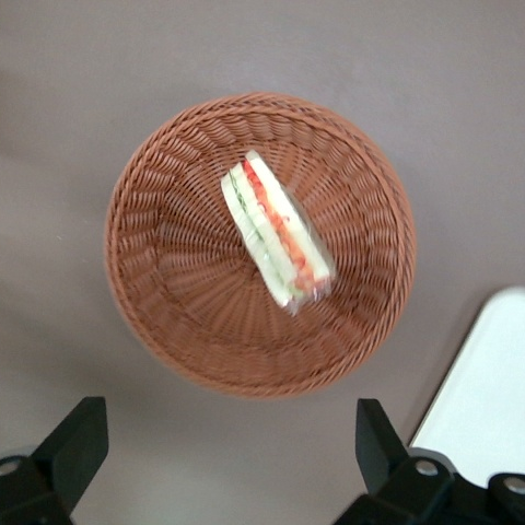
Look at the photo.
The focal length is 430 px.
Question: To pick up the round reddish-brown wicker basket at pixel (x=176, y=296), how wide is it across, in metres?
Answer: 0.291 metres wide.

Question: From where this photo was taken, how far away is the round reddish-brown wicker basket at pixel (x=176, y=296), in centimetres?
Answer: The camera is 46.0 centimetres from the round reddish-brown wicker basket at pixel (x=176, y=296).

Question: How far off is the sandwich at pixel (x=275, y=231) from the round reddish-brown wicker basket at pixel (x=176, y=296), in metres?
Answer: approx 0.166 metres

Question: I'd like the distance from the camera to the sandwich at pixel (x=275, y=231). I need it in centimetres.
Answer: Around 34.6 centimetres.

